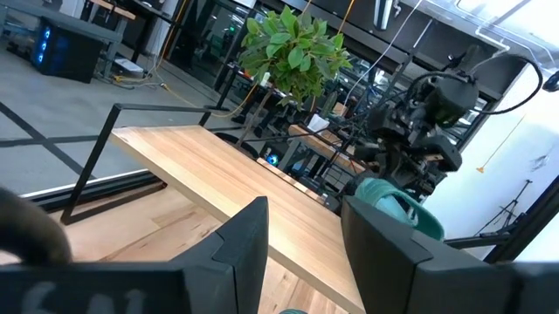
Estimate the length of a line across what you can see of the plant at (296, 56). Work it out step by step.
Real size: about 16.3 cm
Edge pixels: (263, 21), (322, 83)
Size in the image = sqrt((322 - 263)^2 + (83 - 21)^2) = 86 px
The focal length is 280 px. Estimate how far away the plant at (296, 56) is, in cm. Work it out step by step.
Depth = focal length * real size / size in the image = 280 * 16.3 / 86 = 53.1 cm
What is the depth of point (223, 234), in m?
0.073
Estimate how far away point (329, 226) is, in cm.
41.9
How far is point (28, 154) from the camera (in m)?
1.727
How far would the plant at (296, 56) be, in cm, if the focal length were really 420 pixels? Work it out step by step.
Depth = focal length * real size / size in the image = 420 * 16.3 / 86 = 79.6 cm
